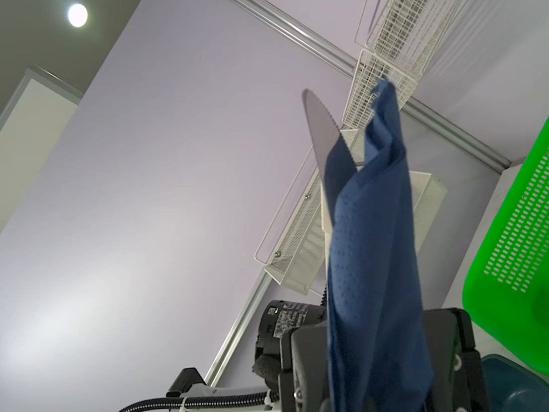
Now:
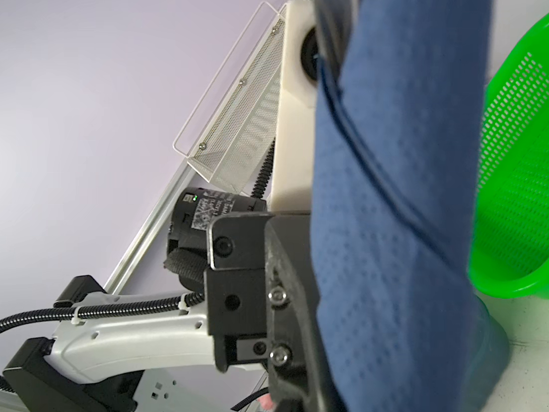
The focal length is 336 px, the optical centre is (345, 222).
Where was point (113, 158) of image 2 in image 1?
[211, 273]
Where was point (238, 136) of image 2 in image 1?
[303, 242]
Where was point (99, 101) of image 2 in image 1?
[202, 229]
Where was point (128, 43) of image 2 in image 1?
[223, 183]
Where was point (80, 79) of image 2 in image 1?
[190, 215]
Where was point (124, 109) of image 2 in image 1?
[219, 233]
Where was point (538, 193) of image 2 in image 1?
out of view
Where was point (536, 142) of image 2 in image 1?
out of view
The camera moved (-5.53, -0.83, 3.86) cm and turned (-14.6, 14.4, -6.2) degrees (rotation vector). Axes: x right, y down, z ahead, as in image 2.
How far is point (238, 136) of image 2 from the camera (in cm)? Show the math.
Same point in image 1: (303, 242)
Lens distortion: small
Corrected for the turn = (303, 242) rotated by (14.6, -14.4, 6.2) degrees = (213, 144)
Shift in x = 213 - 238 = -25 px
Pixels from centre = 213 - 345 = -132 px
Depth = (focal length · move right - pixels from centre · move ahead) / shift = (336 · (-5.53) - (-132) · 3.86) / (-25) = (-1858.08 - (-509.52)) / (-25) = -1348.56 / (-25) = 53.9 cm
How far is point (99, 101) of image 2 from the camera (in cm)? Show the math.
Same point in image 1: (202, 229)
Lens distortion: small, but non-square pixels can throw off triangulation
Depth ≈ 60.1 cm
